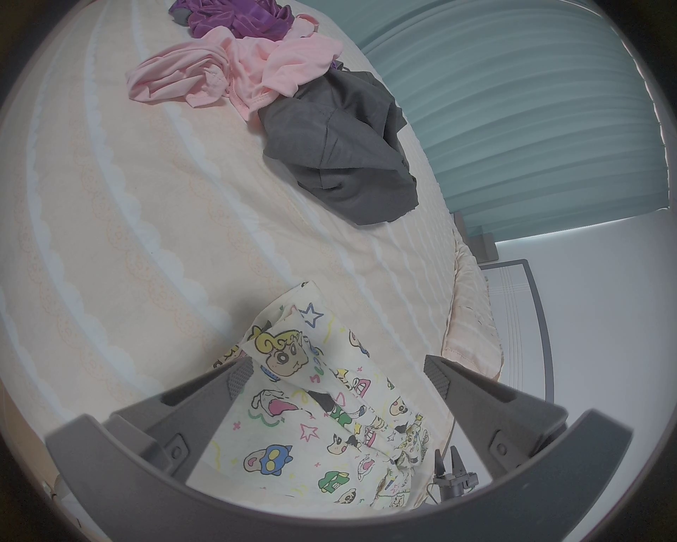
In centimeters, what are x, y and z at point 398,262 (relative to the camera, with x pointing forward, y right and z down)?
(35.4, 12.2, -1.7)

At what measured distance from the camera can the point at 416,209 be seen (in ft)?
1.658

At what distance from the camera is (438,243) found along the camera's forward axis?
2.081 feet

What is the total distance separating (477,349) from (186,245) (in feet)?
2.748

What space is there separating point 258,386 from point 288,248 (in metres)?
0.133

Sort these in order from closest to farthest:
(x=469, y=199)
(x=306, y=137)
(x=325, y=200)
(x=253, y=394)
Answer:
(x=253, y=394) → (x=306, y=137) → (x=325, y=200) → (x=469, y=199)

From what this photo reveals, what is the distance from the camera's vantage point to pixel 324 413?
163 millimetres

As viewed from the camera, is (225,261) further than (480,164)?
No

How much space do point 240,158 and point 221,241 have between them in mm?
90

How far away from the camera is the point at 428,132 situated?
98.3 centimetres

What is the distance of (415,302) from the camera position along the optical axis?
389 mm

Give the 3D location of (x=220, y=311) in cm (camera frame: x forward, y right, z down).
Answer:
(13.2, -9.5, 3.3)

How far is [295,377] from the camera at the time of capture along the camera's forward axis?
137 millimetres

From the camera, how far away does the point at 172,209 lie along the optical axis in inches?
4.34

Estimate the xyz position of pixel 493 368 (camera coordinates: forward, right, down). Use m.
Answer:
(0.570, 0.665, 0.416)

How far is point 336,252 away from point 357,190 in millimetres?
82

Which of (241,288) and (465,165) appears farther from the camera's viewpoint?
(465,165)

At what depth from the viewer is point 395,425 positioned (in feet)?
0.833

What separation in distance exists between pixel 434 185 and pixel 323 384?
3.373 ft

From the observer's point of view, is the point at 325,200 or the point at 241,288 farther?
the point at 325,200

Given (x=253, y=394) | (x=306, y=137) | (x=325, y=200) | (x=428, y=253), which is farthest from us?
(x=428, y=253)

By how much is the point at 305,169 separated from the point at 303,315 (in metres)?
0.147

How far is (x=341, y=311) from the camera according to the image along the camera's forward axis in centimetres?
22.6
